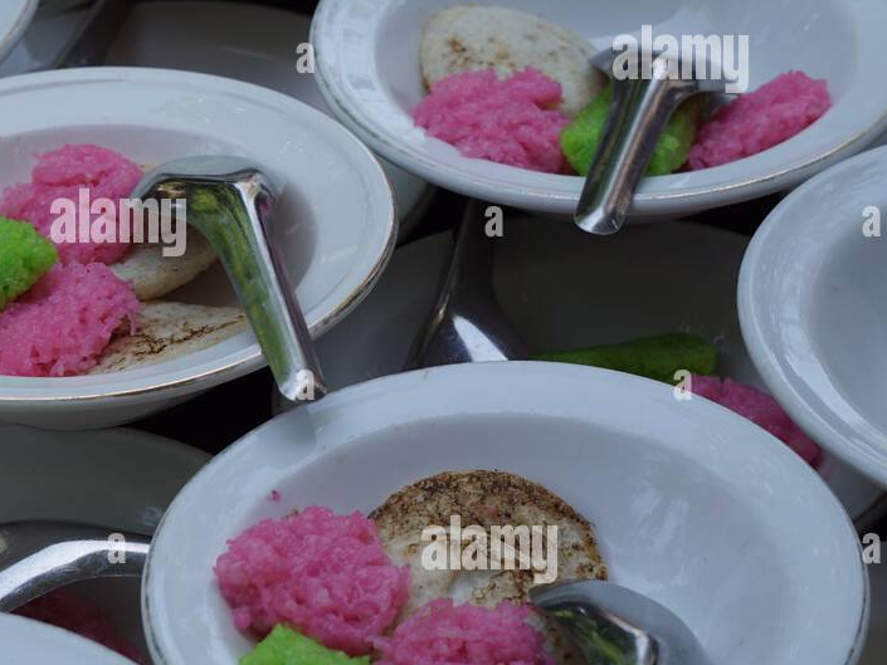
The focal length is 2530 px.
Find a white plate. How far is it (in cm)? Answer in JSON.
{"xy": [604, 464], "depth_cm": 61.8}
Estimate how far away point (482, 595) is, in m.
0.60
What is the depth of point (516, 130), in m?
0.70
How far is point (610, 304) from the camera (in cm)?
70.9
